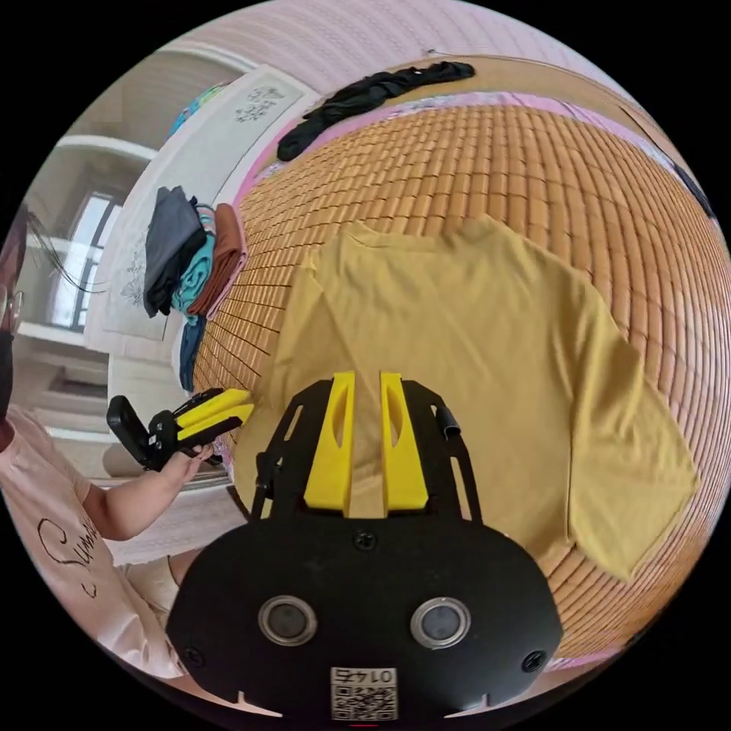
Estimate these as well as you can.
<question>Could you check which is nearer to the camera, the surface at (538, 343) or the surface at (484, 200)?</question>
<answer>the surface at (538, 343)</answer>
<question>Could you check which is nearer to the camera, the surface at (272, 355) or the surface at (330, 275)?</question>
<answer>the surface at (330, 275)</answer>
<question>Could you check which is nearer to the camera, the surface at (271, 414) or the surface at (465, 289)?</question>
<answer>the surface at (465, 289)</answer>
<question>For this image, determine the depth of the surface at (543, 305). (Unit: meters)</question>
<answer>about 0.149 meters</answer>
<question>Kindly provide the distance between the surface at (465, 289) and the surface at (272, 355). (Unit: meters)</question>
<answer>about 0.295 meters</answer>
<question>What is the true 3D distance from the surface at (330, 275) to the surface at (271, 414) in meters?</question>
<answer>about 0.228 meters</answer>
